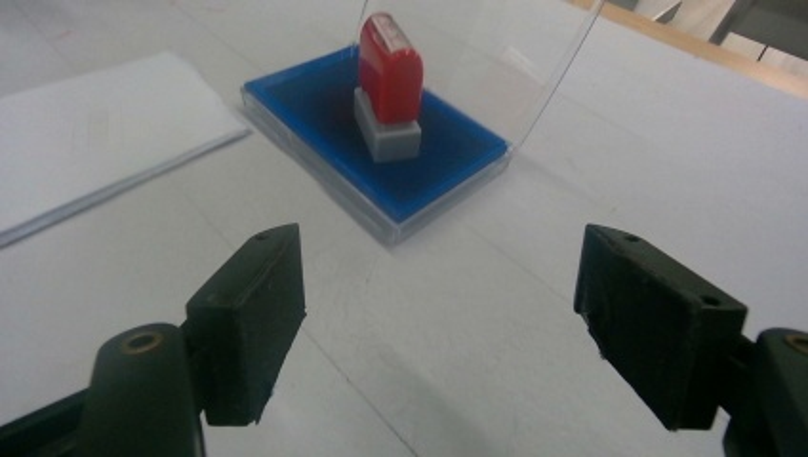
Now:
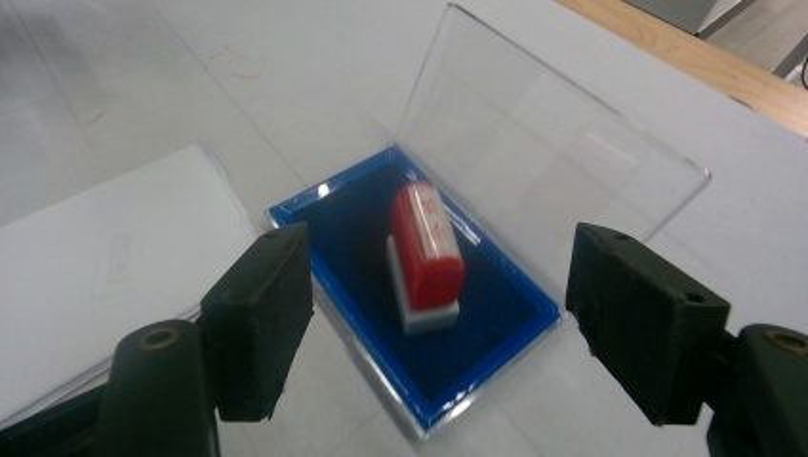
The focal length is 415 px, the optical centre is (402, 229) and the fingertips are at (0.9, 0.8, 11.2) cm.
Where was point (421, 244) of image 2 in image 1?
[385, 45]
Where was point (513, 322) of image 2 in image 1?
[469, 153]
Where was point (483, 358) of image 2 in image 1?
[445, 177]
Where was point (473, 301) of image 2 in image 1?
[433, 142]
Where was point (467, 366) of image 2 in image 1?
[432, 182]
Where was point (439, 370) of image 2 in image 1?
[407, 183]
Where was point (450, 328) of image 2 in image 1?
[414, 158]
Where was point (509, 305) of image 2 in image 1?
[464, 142]
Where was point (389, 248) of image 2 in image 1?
[357, 98]
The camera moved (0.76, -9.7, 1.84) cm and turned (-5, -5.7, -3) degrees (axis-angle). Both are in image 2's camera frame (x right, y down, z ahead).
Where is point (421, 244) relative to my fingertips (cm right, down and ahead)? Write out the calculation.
Match in image 1: (385, 45)
Lens distortion: small
With the camera's turn undone = (385, 45) rotated by (5, 5.7, 3) degrees = (438, 0)
Shift in y = 0 − 244 = -244 px
Pixels from centre = 0 − 229 = -229 px
Depth = (focal length × move down − pixels from centre × move ahead) / shift = (415 × (-9.7) − (-229) × 1.84) / (-244) = (-4025.5 − (-421.36)) / (-244) = -3604.14 / (-244) = 14.8 cm
Right of the camera = (x − centre x) × depth / focal length = (421 − 402) × 14.8 / 415 = 0.7 cm
Down from the camera = (y − centre y) × depth / focal length = (244 − 229) × 14.8 / 415 = 0.5 cm
From the fingertips = (right, down, depth) − fingertips = (0.7, 0.5, 14.8) − (0.9, 0.8, 11.2) = (-0.2, -0.3, 3.6) cm
If I closed now, would that point be between the fingertips? no
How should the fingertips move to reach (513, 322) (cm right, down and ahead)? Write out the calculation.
Match in image 1: (469, 153)
Lens distortion: small
With the camera's turn undone = (469, 153) rotated by (5, 5.7, 3) degrees = (519, 118)
Shift in y = 118 − 322 = -204 px
Pixels from centre = 118 − 229 = -111 px
Depth = (focal length × move down − pixels from centre × move ahead) / shift = (415 × (-9.7) − (-111) × 1.84) / (-204) = (-4025.5 − (-204.24)) / (-204) = -3821.26 / (-204) = 18.7 cm
Right of the camera = (x − centre x) × depth / focal length = (513 − 402) × 18.7 / 415 = 5.0 cm
Down from the camera = (y − centre y) × depth / focal length = (322 − 229) × 18.7 / 415 = 4.2 cm
From the fingertips = (right, down, depth) − fingertips = (5.0, 4.2, 18.7) − (0.9, 0.8, 11.2) = (4.1, 3.4, 7.5) cm
If I closed now, would that point be between the fingertips? no
